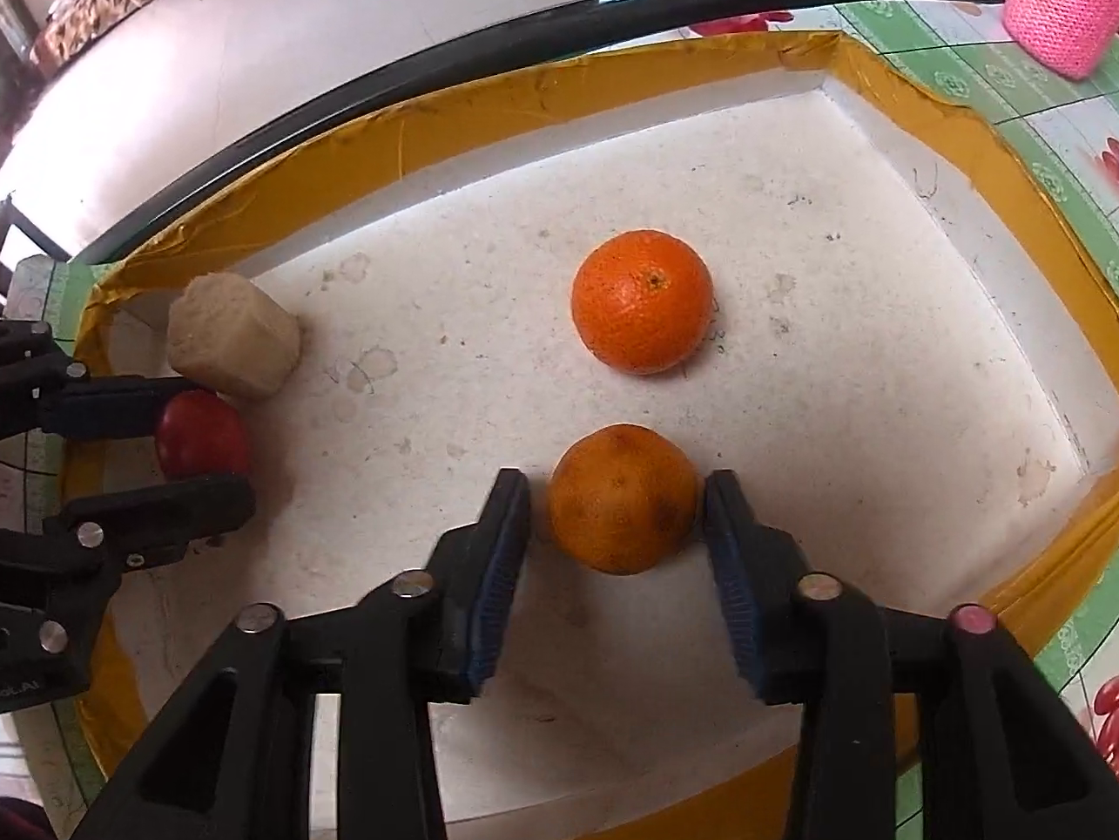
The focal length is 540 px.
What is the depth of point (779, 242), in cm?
15.6
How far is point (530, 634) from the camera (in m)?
0.112
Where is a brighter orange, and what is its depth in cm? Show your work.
Position in the image: (643, 302)
Edges: (603, 242), (684, 363)
Size in pixels = sqrt((684 - 603)**2 + (363 - 242)**2) = 146 px
True size ~ 3.4 cm
Depth = focal length * true size / size in pixels = 540 * 3.4 / 146 = 12.6 cm
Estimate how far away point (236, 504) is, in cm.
10.7
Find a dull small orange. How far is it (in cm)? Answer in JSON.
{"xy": [623, 501], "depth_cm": 9.9}
